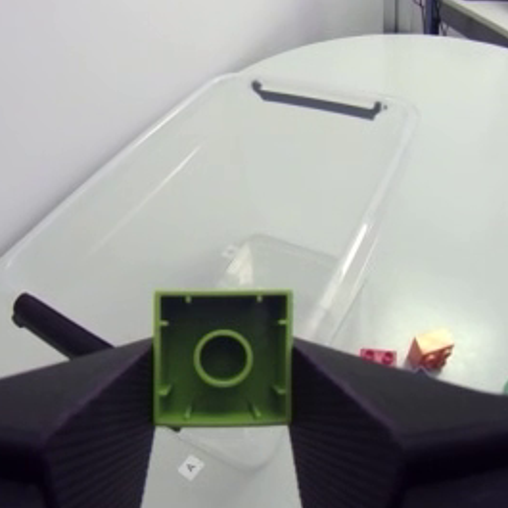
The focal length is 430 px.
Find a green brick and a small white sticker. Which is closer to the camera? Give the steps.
Green brick: pixel (225, 359), depth ≈ 10.0 cm
Small white sticker: pixel (192, 468), depth ≈ 30.5 cm
Comparison: 10.0 < 30.5
Closer: green brick
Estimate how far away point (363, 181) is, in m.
0.378
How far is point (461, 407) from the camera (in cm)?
4.9
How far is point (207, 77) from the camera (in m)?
0.773
